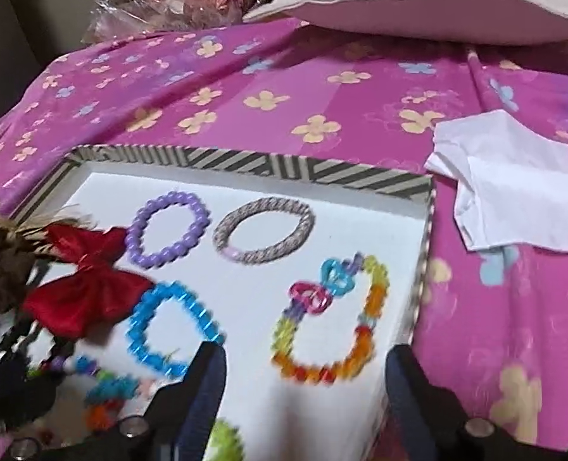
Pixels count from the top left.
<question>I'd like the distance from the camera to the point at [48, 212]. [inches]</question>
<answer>Around 12.7 inches.</answer>
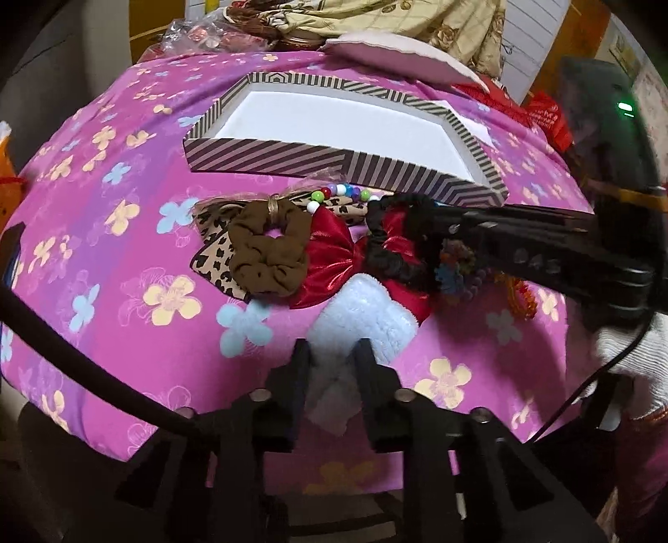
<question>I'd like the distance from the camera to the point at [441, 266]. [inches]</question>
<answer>Around 6.8 inches.</answer>
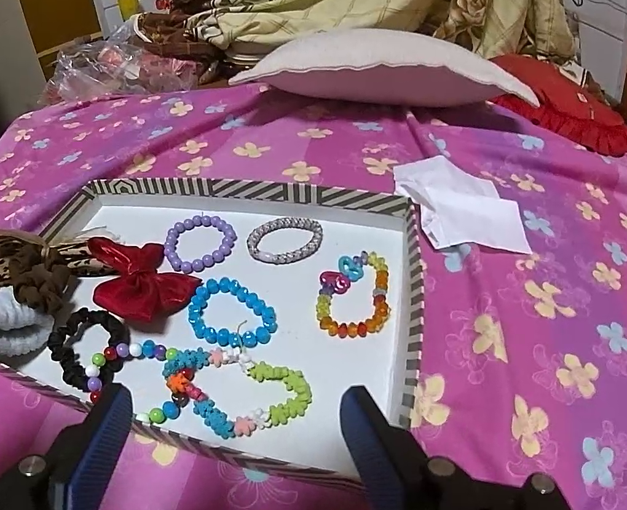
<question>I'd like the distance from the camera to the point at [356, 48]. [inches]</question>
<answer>Around 18.1 inches.</answer>
